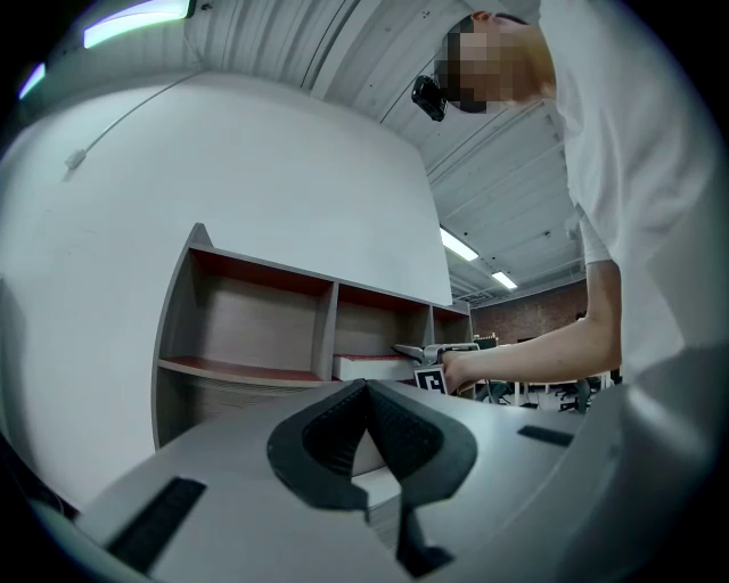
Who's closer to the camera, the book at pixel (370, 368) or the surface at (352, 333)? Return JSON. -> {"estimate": "book at pixel (370, 368)"}
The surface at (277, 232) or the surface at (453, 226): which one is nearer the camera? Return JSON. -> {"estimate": "surface at (277, 232)"}
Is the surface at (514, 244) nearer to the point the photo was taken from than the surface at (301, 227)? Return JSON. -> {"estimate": false}
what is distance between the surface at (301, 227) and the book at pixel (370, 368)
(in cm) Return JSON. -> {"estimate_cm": 44.9}
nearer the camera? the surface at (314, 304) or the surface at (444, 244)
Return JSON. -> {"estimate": "surface at (314, 304)"}
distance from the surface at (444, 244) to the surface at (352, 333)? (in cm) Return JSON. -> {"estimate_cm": 203.3}
